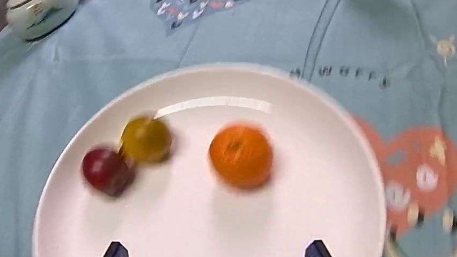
Mirror the photo across its vertical centre line. From the red fruit at (x=108, y=172), which way is the large orange at (x=239, y=153) now, right or left?
[A] right
[B] left
B
If this photo were flipped left-to-right, would the large orange at (x=239, y=153) appear to the left or right of the red fruit at (x=108, y=172)?
[A] left
[B] right
A
